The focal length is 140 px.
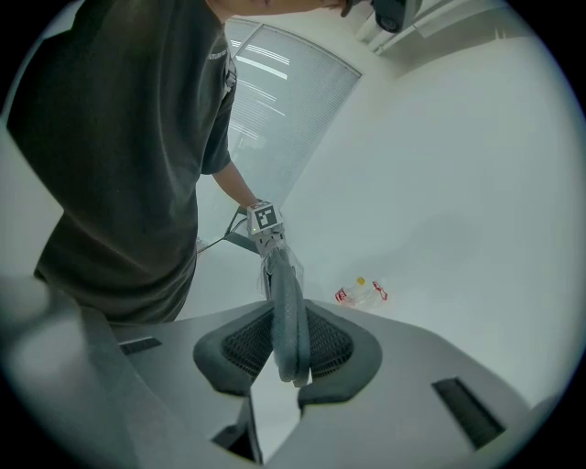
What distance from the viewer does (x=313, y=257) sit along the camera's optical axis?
2.727 ft

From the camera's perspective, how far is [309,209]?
1.065 meters

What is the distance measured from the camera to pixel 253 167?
3.945ft

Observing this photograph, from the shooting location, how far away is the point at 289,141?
43.81 inches

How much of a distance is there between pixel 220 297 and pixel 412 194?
755 millimetres

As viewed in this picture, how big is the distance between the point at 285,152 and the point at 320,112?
1.628 feet

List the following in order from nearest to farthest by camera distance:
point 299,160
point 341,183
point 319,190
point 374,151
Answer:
point 374,151 < point 341,183 < point 319,190 < point 299,160

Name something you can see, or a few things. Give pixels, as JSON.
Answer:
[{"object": "footwear", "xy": [286, 312]}]

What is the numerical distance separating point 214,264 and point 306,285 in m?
0.429

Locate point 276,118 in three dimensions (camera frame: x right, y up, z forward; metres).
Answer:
(-0.130, 1.015, 1.015)

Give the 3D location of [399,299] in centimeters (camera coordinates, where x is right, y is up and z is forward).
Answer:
(31.5, -19.6, 31.9)

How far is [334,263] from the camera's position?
663 millimetres

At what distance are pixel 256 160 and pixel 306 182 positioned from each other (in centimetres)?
50.6

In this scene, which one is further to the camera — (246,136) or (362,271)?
(246,136)

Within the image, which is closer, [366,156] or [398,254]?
[398,254]

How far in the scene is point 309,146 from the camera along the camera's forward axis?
44.60 inches

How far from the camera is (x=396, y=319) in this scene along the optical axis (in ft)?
0.981

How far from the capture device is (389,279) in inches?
14.84
